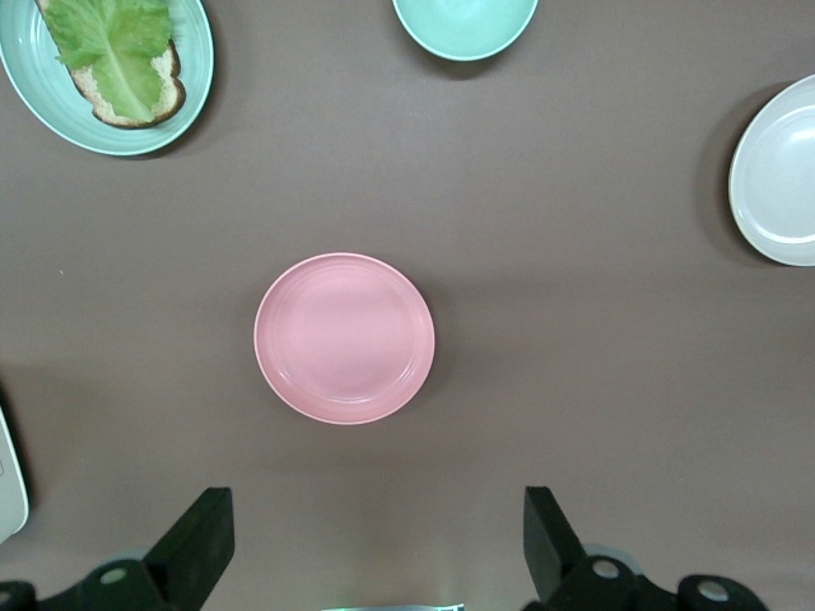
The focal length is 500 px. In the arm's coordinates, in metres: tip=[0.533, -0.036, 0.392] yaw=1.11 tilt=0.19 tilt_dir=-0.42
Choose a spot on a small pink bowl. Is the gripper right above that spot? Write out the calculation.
Small pink bowl: at (344, 325)
Going straight down, the gripper lands at: (398, 272)
Error right in the picture ≈ -0.062 m
Error up in the picture ≈ -0.063 m
Picture right, in the arm's axes = (cos(yaw), sin(yaw)) = (cos(1.11), sin(1.11)) = (0.445, 0.896)
Picture up, in the arm's axes = (-sin(yaw), cos(yaw)) = (-0.896, 0.445)
Move = error right × picture right + error up × picture up = -0.062 × (0.445, 0.896) + (-0.063) × (-0.896, 0.445) = (0.029, -0.084) m
Goal = tip + move = (0.533, -0.036) + (0.029, -0.084) = (0.562, -0.120) m
Distance to move = √(0.029² + (-0.084)²) = 0.089 m
Lined up (within 0.02 m)? 0.089 ≥ 0.02, so no
